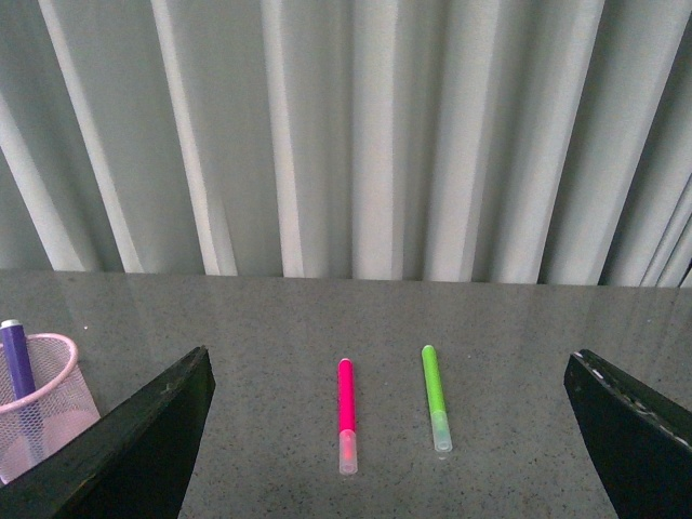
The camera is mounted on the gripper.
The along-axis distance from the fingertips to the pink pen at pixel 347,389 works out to 24 cm.
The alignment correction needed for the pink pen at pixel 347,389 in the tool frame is 1 cm left and 26 cm down.
